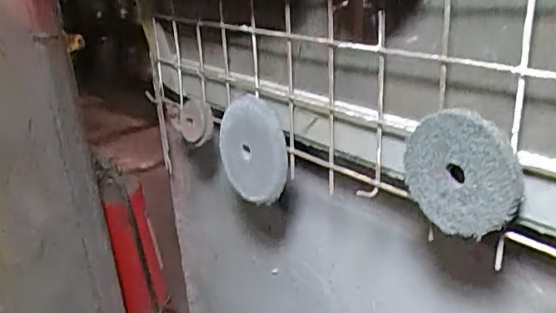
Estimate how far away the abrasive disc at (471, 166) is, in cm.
36.6
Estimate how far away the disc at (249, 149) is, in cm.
60.1
